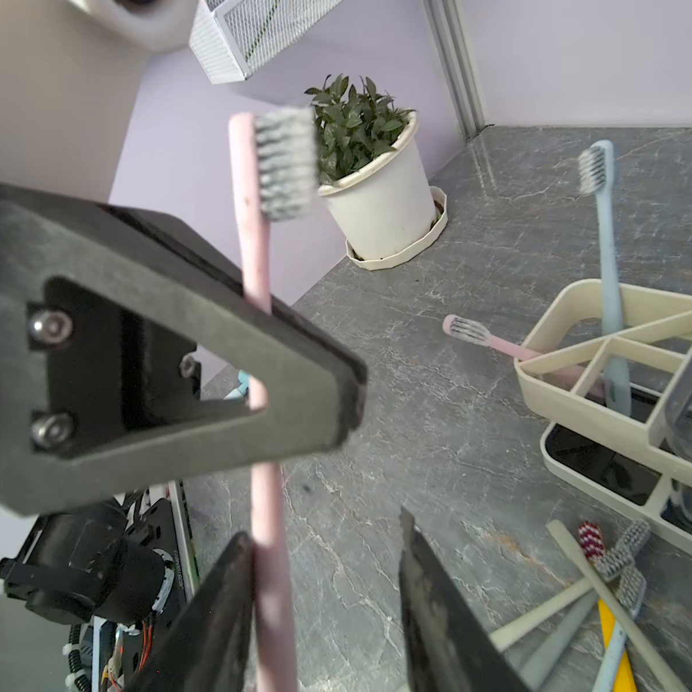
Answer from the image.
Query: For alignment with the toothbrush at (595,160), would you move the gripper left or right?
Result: Right.
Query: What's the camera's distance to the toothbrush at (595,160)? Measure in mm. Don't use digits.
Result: One hundred ninety-two millimetres.
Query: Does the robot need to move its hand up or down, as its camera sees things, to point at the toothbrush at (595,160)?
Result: Up.
